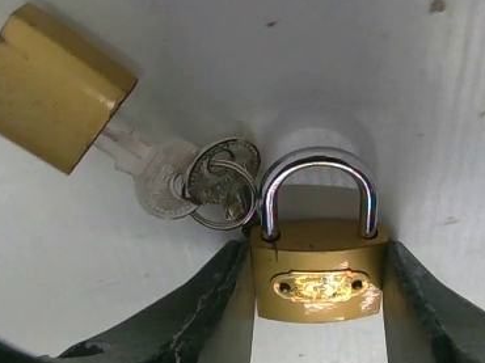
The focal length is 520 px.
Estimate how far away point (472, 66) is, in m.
0.11
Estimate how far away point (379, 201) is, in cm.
13.9
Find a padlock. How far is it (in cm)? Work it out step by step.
Pixel: (317, 269)
Endpoints: (251, 235), (386, 235)
Size in the image = 386 - 251 = 135 px
Actual size: about 3.6 cm
Distance from the camera = focal length * actual size / size in the image = 520 * 3.6 / 135 = 13.9 cm
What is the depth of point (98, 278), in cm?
16.0
